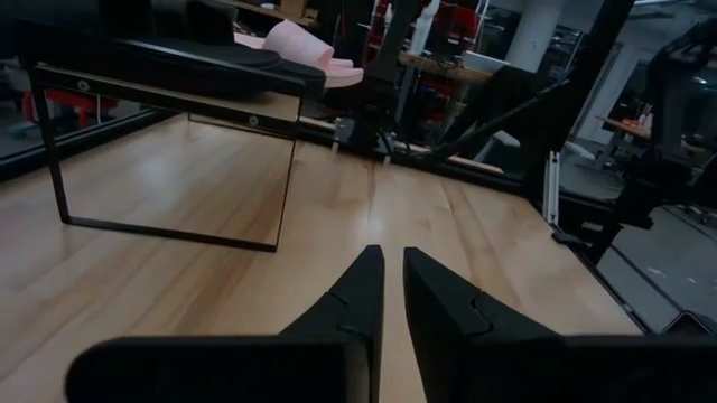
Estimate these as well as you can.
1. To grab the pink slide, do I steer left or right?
Left
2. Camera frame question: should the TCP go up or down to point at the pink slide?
Up
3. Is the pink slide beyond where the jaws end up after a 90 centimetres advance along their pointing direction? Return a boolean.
False
